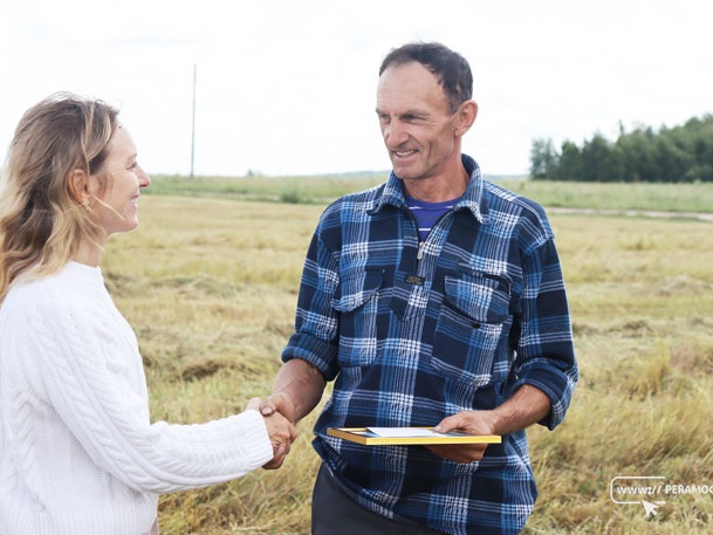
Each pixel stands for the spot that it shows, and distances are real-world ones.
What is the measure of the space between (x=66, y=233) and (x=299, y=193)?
116ft

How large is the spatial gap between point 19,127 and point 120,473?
0.79m

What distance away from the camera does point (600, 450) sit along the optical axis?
16.3 feet

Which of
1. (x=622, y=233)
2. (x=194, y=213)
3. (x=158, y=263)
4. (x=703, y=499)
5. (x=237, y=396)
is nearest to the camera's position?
(x=703, y=499)

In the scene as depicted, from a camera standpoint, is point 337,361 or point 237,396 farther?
point 237,396

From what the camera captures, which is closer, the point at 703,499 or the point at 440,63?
the point at 440,63

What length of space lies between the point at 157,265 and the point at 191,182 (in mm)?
31675

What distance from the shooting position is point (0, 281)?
2.07 m

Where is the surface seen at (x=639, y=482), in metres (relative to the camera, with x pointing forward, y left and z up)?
(4.78, -1.40, -1.06)

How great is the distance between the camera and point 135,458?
6.57ft

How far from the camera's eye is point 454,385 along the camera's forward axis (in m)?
2.51

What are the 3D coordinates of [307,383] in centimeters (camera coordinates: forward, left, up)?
(271, 14, -33)

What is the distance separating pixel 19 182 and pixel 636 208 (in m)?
32.9

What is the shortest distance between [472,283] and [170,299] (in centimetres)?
735

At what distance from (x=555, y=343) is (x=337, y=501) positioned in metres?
0.72

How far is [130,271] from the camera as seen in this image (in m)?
11.7

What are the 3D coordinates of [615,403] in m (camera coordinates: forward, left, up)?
(5.70, -1.52, -0.80)

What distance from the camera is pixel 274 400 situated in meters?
2.58

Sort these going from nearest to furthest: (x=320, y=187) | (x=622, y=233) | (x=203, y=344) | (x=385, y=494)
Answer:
1. (x=385, y=494)
2. (x=203, y=344)
3. (x=622, y=233)
4. (x=320, y=187)

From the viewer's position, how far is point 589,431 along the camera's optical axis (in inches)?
201

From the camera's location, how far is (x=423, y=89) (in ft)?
8.73

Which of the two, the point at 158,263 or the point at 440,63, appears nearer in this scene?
the point at 440,63

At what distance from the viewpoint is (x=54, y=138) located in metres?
2.06
